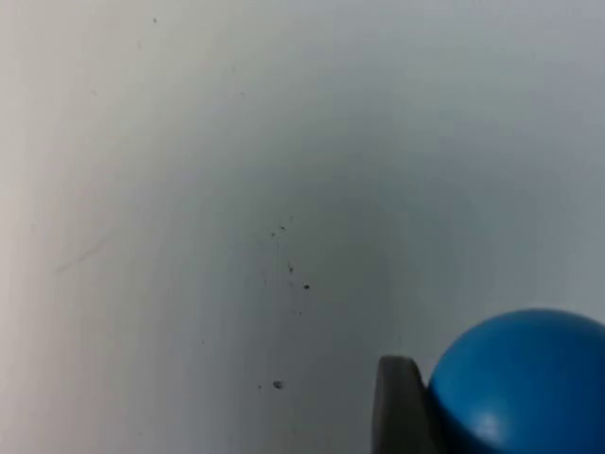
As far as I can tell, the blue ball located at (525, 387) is 9.7 centimeters from the camera.
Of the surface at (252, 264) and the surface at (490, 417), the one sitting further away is the surface at (252, 264).
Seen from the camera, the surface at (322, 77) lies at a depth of 28.2 centimeters.
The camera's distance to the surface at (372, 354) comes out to 26.6 centimeters.
